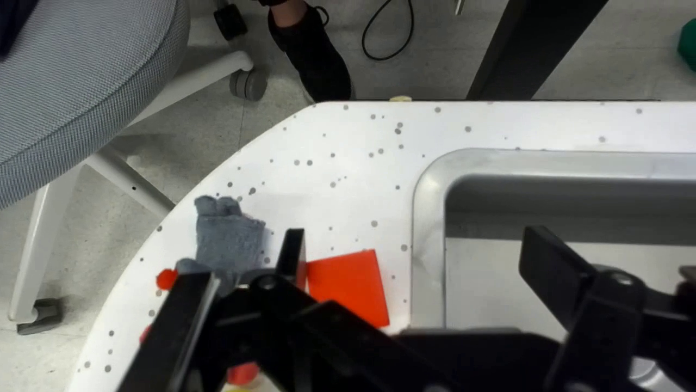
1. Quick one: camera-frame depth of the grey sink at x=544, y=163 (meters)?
0.187
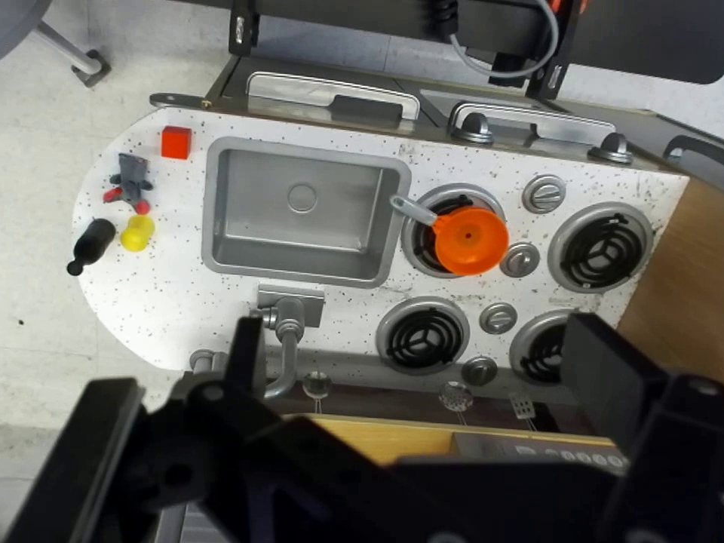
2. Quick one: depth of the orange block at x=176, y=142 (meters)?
0.634
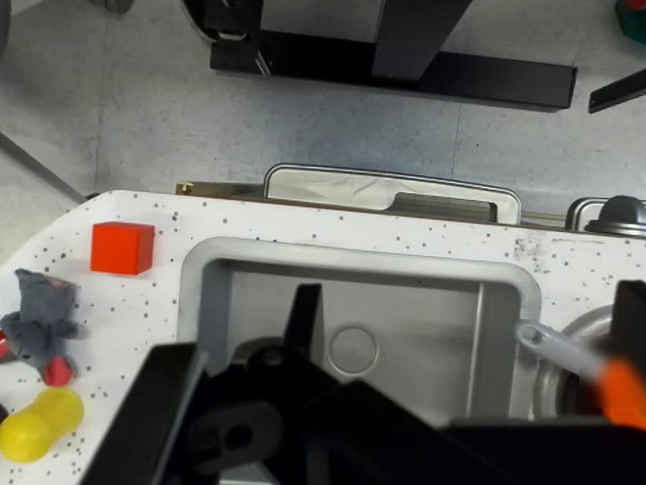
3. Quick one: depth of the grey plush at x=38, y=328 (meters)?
0.398
